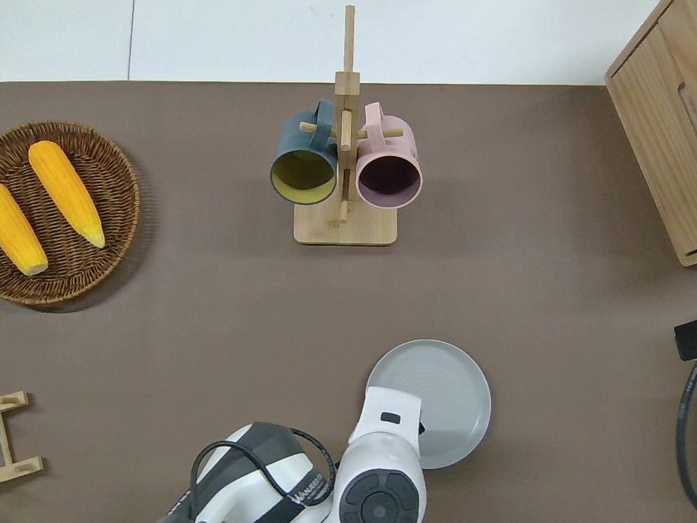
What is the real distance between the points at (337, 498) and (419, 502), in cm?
7.1
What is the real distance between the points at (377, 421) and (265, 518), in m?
0.17
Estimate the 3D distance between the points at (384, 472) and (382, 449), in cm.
3.9
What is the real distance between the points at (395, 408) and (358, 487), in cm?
16.1
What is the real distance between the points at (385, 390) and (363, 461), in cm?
14.7
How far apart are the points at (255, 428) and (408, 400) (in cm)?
18.0
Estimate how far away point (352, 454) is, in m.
0.55
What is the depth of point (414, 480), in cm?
50.7
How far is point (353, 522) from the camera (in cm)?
48.3
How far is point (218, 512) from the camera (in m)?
0.49
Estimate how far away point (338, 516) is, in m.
0.49
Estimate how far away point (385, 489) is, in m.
0.49
